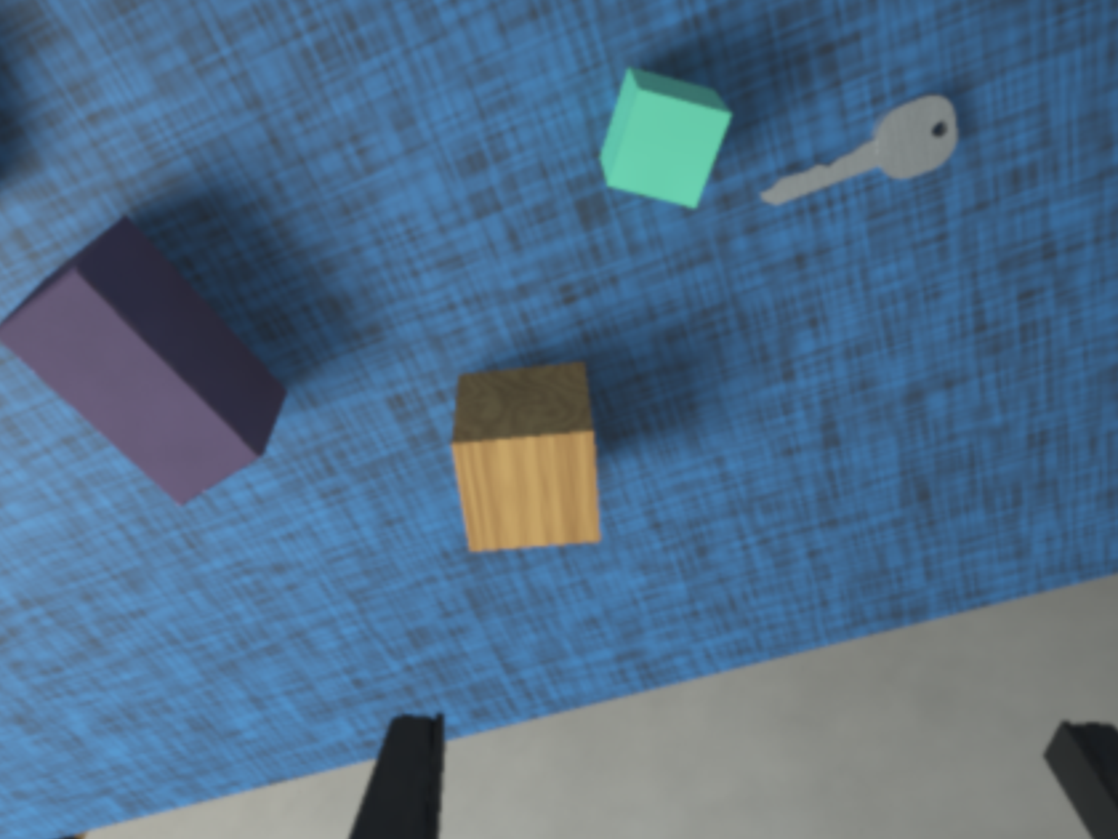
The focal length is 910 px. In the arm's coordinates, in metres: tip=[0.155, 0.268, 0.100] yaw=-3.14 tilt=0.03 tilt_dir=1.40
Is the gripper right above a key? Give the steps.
Key: at (885, 150)
Going straight down, the gripper lands at: (630, 281)
Gap right in the image ~ 0.061 m
Gap up in the image ~ 0.039 m
Image right, in the arm's axes = (cos(yaw), sin(yaw)) = (cos(-3.14), sin(-3.14)) = (-1.000, -0.002)
Image up, in the arm's axes = (-sin(yaw), cos(yaw)) = (0.002, -1.000)
Move = gap right * image right + gap up * image up = 0.061 * (-1.000, -0.002) + 0.039 * (0.002, -1.000) = (-0.061, -0.039) m
New position = tip + move = (0.155, 0.268) + (-0.061, -0.039) = (0.094, 0.229) m
Length of the move = sqrt((-0.061)**2 + (-0.039)**2) = 0.072 m
Lined up (within 0.02 m)? 0.072 >= 0.02, so no
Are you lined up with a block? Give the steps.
Block: at (525, 456)
Going straight down, the gripper lands at: (630, 281)
Gap right in the image ~ -0.030 m
Gap up in the image ~ -0.034 m
Image right, in the arm's axes = (cos(yaw), sin(yaw)) = (cos(-3.14), sin(-3.14)) = (-1.000, -0.002)
Image up, in the arm's axes = (-sin(yaw), cos(yaw)) = (0.002, -1.000)
Move = gap right * image right + gap up * image up = -0.030 * (-1.000, -0.002) + (-0.034) * (0.002, -1.000) = (0.030, 0.034) m
New position = tip + move = (0.155, 0.268) + (0.030, 0.034) = (0.185, 0.302) m
Length of the move = sqrt(0.030**2 + 0.034**2) = 0.045 m
Lined up (within 0.02 m)? 0.045 >= 0.02, so no
